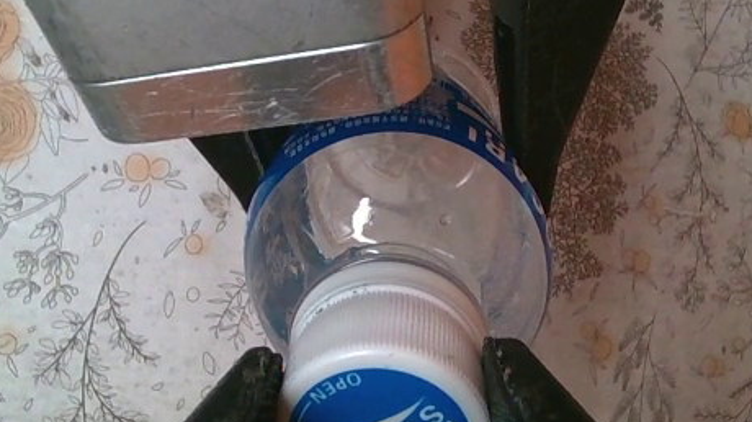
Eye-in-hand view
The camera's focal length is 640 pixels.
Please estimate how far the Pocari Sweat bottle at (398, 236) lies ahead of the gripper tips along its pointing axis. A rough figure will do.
0.02 meters
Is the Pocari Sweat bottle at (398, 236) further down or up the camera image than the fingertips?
up
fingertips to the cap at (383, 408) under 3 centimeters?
yep
